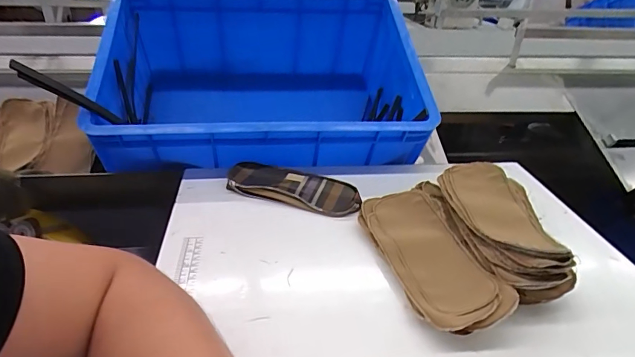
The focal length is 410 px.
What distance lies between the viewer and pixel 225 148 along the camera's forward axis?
61.0cm

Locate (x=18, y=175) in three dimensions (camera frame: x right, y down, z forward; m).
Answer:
(-0.436, -0.004, 0.573)

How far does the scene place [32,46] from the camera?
861 millimetres

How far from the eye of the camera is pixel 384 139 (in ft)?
2.05

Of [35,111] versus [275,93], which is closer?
[35,111]

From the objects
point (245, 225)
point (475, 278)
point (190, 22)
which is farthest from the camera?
point (190, 22)

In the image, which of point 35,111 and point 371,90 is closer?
point 35,111

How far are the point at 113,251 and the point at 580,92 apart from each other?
3.456 ft

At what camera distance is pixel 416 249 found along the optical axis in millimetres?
459

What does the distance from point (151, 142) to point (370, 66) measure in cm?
49.3

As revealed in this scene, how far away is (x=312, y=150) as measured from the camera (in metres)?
0.63

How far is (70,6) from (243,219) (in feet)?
3.61

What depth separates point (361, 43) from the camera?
888 millimetres

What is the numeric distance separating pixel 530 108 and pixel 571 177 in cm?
87.4

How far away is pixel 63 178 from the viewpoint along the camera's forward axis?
1.926 ft

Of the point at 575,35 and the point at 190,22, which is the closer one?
the point at 190,22

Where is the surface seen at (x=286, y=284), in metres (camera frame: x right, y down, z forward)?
(-0.033, 0.111, 0.420)

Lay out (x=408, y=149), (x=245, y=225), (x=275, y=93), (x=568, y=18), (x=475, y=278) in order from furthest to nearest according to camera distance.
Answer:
(x=568, y=18)
(x=275, y=93)
(x=408, y=149)
(x=245, y=225)
(x=475, y=278)

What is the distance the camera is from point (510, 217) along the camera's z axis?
476 millimetres

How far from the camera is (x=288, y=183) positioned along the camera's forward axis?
56.5 centimetres

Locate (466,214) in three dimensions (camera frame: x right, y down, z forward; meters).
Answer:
(0.172, 0.042, 0.483)

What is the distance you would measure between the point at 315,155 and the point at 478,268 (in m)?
0.30

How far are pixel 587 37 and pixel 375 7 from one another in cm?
61.9
